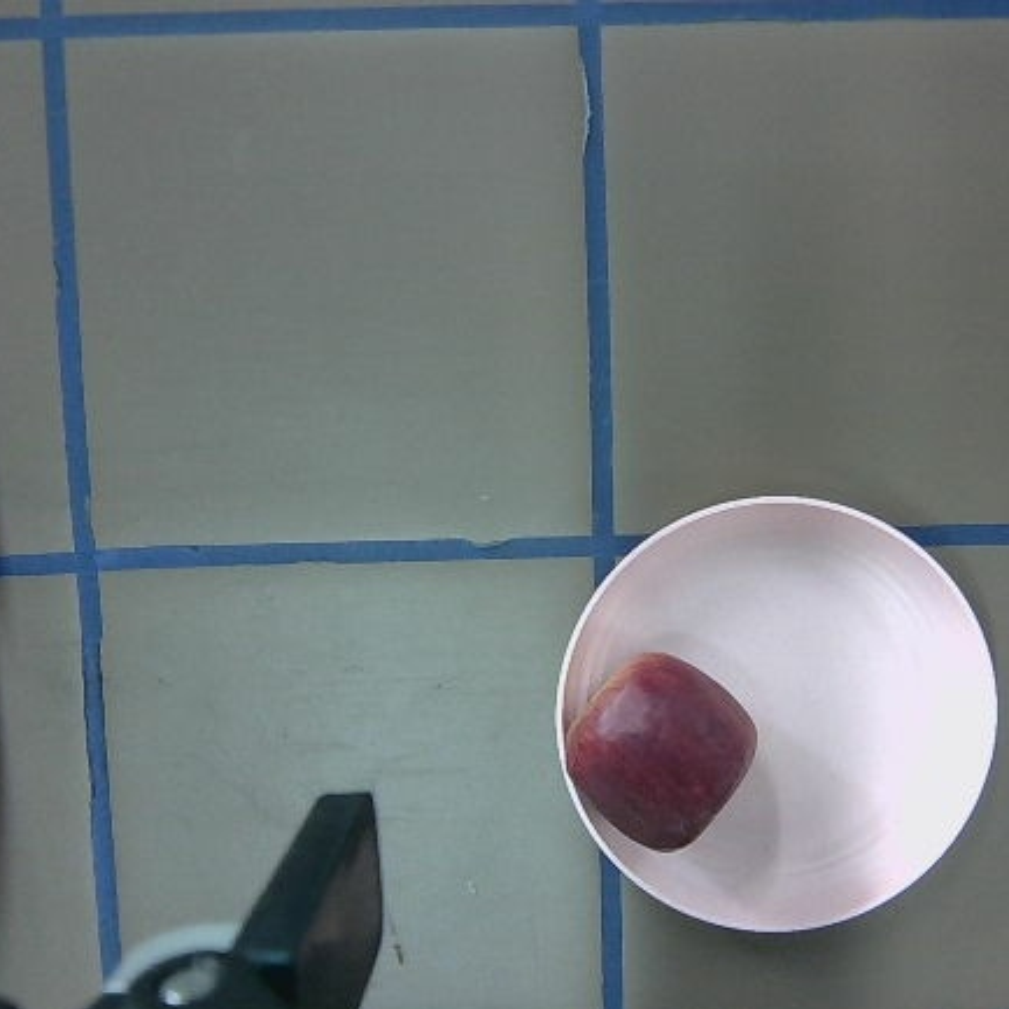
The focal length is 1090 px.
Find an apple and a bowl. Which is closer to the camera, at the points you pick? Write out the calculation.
Apple: pixel (660, 746), depth ~ 43.5 cm
Bowl: pixel (800, 600), depth ~ 50.4 cm
Comparison: 43.5 < 50.4
Answer: apple
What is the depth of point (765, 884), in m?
0.507
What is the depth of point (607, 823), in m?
0.492
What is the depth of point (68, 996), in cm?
52.1
